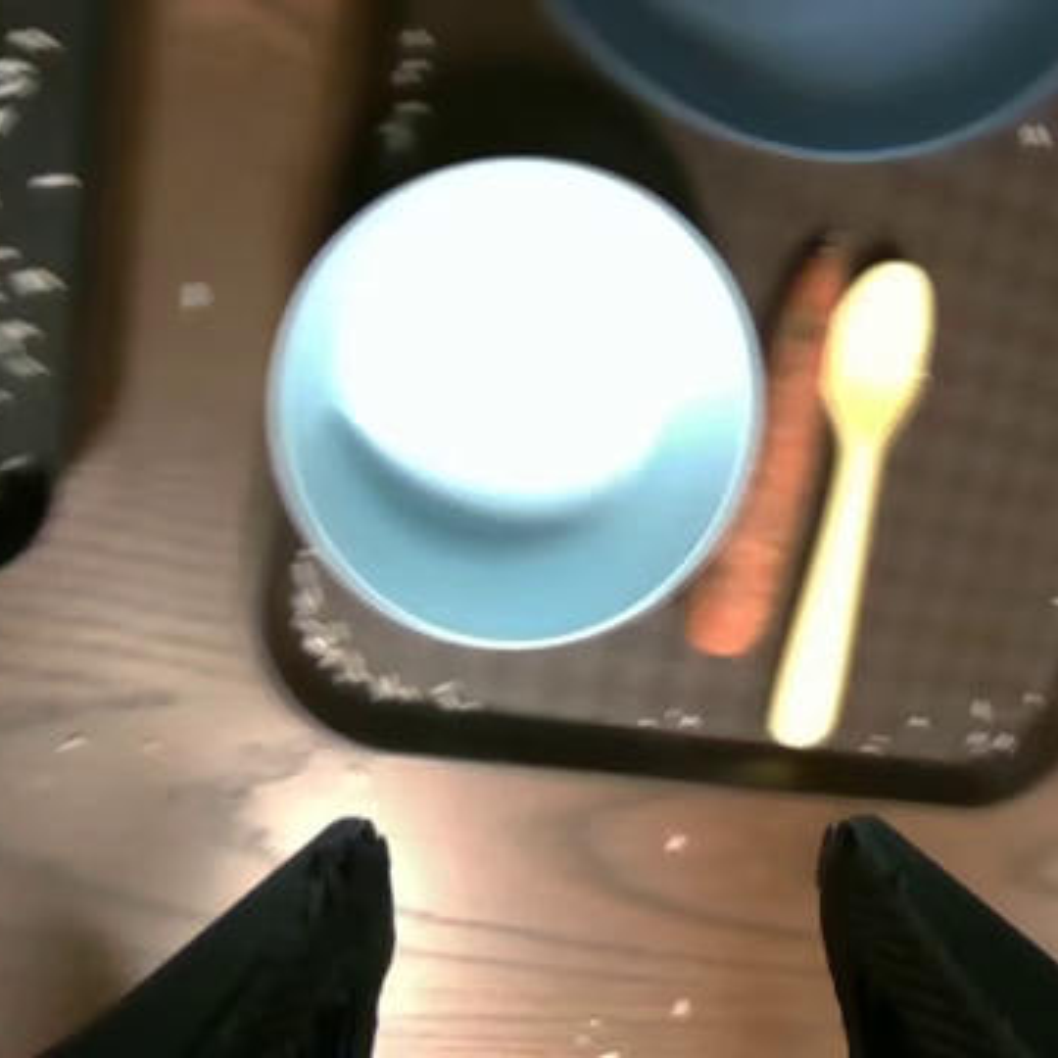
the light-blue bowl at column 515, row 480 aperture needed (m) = 0.12
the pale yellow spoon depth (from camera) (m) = 0.29
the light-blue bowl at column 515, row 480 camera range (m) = 0.28
